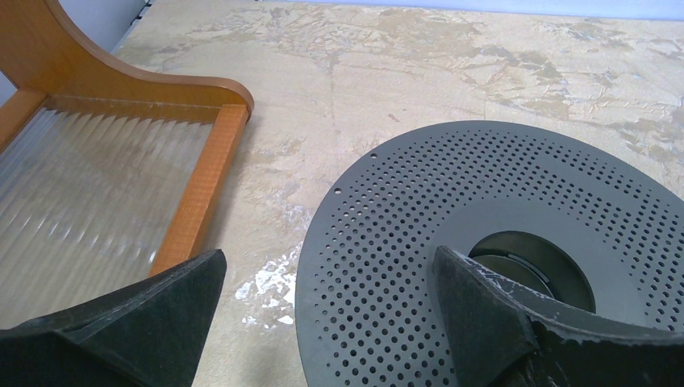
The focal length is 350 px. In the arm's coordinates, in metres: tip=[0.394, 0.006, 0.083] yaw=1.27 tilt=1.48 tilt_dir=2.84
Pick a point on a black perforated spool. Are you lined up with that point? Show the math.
Black perforated spool: at (464, 181)
Spot straight below the gripper: (329, 259)
Gap right in the image ~ 0.068 m
Gap up in the image ~ 0.044 m
Image right, in the arm's axes = (cos(yaw), sin(yaw)) = (cos(1.27), sin(1.27)) = (0.296, 0.955)
Image up, in the arm's axes = (-sin(yaw), cos(yaw)) = (-0.955, 0.296)
Move = gap right * image right + gap up * image up = 0.068 * (0.296, 0.955) + 0.044 * (-0.955, 0.296) = (-0.022, 0.078) m
Target = tip + move = (0.394, 0.006) + (-0.022, 0.078) = (0.372, 0.084) m
Distance to move = sqrt((-0.022)**2 + 0.078**2) = 0.081 m
Lined up (within 0.02 m)? 0.081 >= 0.02, so no
